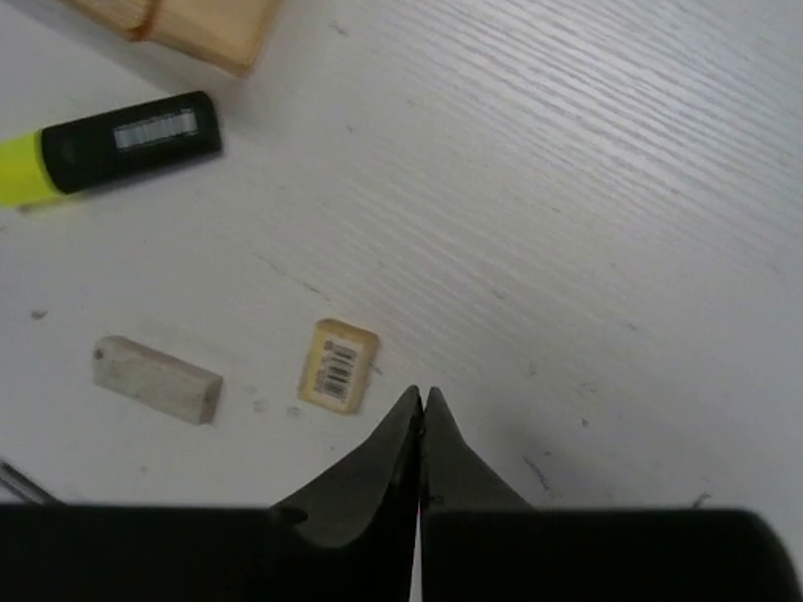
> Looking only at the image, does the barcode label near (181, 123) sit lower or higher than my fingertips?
higher
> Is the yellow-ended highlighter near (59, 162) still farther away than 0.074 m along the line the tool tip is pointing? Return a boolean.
true
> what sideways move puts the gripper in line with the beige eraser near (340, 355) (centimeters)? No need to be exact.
left by 4 cm
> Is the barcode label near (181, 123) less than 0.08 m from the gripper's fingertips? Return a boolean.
false
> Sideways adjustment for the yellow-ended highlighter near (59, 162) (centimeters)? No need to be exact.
left by 15 cm
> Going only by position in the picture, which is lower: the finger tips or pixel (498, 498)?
pixel (498, 498)
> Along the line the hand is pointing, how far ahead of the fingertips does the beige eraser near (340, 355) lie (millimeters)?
about 62 mm
